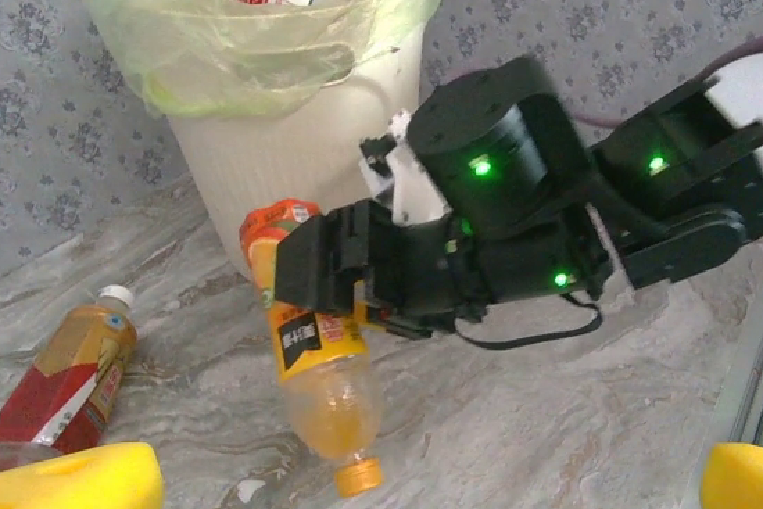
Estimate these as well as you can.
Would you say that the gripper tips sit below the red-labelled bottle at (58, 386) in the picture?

Yes.

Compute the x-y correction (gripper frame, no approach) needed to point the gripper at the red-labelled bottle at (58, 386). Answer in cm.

You'd move 29.3 centimetres left and 19.7 centimetres down.

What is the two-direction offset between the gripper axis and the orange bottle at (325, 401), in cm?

It's 6.4 centimetres left and 14.9 centimetres down.

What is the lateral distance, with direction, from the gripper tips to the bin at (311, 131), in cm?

Estimate: 9.4 centimetres left.

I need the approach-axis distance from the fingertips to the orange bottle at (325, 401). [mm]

The orange bottle at (325, 401): 201 millimetres.

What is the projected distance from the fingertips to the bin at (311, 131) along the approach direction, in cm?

Around 37.3 centimetres to go.

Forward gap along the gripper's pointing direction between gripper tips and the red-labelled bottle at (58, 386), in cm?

27.5 centimetres forward.

